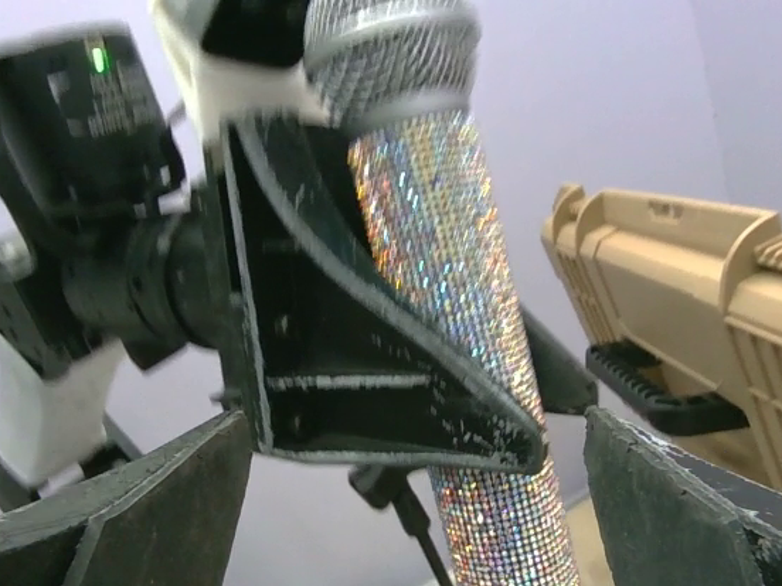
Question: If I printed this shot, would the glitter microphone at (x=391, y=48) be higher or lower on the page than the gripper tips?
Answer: higher

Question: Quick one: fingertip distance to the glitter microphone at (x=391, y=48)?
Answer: about 10.3 cm

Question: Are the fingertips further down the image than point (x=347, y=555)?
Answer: no

